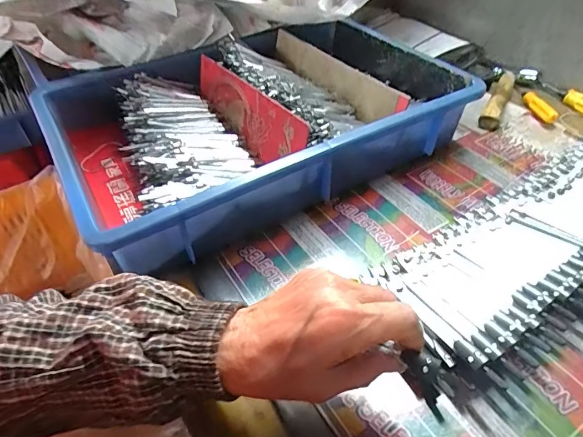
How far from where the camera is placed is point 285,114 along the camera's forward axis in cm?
41.4

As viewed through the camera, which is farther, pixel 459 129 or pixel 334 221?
pixel 459 129

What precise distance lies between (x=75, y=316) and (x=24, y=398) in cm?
5.2

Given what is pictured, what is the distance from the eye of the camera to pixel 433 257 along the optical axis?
358 mm

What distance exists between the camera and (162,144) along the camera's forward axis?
447mm

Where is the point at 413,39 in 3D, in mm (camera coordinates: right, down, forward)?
(190, -278, 648)

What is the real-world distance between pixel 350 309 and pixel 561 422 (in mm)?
187

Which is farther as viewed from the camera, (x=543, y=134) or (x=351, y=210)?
(x=543, y=134)

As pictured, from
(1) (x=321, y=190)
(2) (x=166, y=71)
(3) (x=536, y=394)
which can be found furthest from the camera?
(2) (x=166, y=71)

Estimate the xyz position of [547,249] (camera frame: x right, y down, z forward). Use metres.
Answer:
(0.217, 0.027, 0.345)

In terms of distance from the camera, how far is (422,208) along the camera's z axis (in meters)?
0.424

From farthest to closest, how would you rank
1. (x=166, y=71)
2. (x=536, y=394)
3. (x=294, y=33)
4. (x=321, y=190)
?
(x=294, y=33) → (x=166, y=71) → (x=321, y=190) → (x=536, y=394)

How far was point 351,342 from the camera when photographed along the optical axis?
0.683ft

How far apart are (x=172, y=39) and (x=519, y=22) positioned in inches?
18.88

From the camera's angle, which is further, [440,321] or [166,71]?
[166,71]

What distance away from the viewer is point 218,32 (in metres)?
0.525

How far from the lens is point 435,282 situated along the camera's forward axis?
13.11 inches

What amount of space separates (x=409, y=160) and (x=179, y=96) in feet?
0.950

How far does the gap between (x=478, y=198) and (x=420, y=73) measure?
7.23 inches

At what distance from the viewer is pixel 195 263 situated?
36.7 cm

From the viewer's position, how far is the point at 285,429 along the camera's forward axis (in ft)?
0.906

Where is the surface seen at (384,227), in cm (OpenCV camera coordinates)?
(9.3, 1.0, 40.8)

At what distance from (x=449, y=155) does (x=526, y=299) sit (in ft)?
0.765
